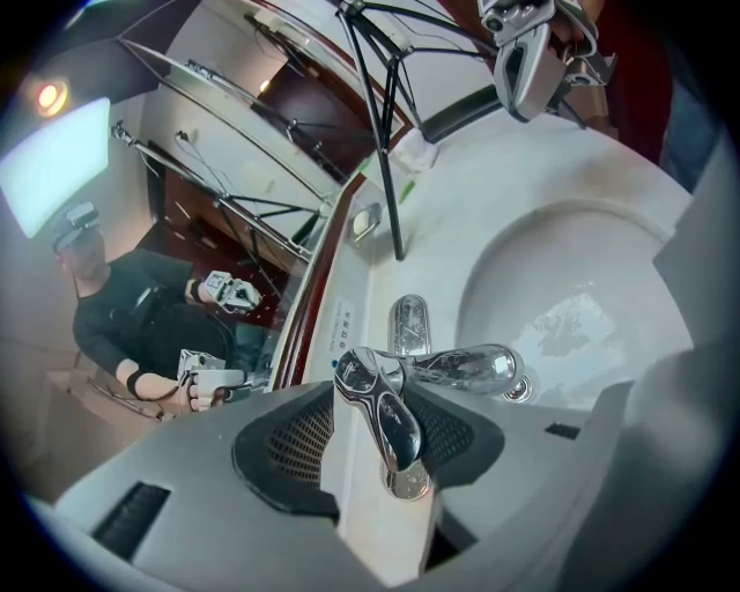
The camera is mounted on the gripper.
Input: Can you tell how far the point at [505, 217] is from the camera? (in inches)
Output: Roughly 8.5 in.
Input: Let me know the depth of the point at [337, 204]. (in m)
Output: Roughly 0.379 m.
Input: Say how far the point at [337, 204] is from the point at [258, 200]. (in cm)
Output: Roughly 39.3 cm.
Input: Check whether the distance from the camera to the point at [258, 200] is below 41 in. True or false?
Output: True.
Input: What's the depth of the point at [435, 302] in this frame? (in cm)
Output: Roughly 24.1 cm.
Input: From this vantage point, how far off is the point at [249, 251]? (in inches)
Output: Roughly 23.4 in.
